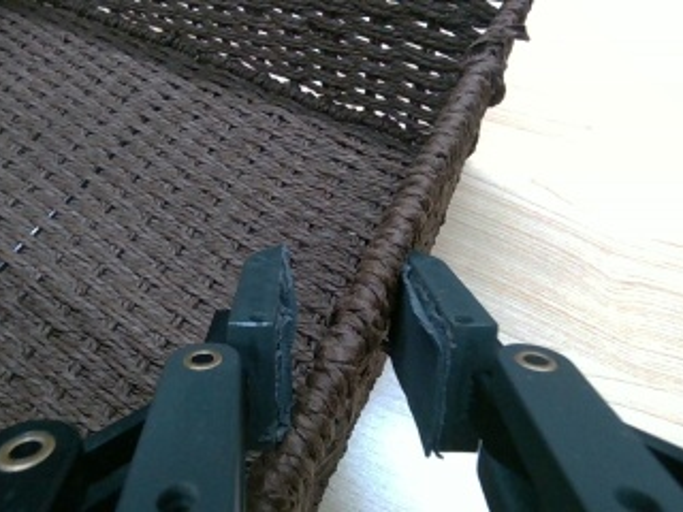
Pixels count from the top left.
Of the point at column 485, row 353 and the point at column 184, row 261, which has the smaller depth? The point at column 485, row 353
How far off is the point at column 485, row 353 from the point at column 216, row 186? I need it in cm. ~18.4 cm
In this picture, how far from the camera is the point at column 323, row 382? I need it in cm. ~8.4 cm
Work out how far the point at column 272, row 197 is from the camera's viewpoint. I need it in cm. ~22.9 cm
